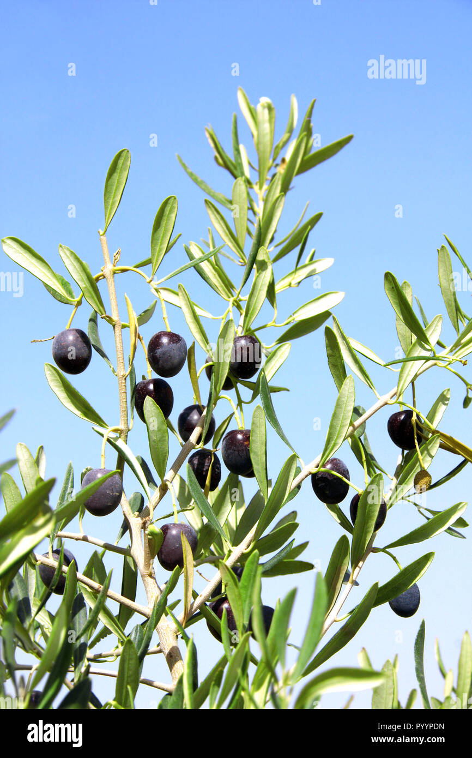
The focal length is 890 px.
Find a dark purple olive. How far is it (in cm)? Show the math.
Location: (103, 493)
Edges: (102, 468), (103, 515)
Apparent span = √((103 − 102)² + (515 − 468)²) = 47 px
Actual span ≈ 2.3 cm
Distance from the camera = focal length × actual span / apparent span = 890 × 2.3 / 47 = 43.6 cm
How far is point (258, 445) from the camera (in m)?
0.414
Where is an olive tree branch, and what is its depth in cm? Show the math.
Location: (130, 519)
Edges: (100, 234), (173, 680)
Apparent span = √((173 − 100)² + (680 − 234)²) = 452 px
Actual span ≈ 22.0 cm
Distance from the camera = focal length × actual span / apparent span = 890 × 22.0 / 452 = 43.3 cm
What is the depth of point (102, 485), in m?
0.433
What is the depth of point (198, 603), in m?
0.417
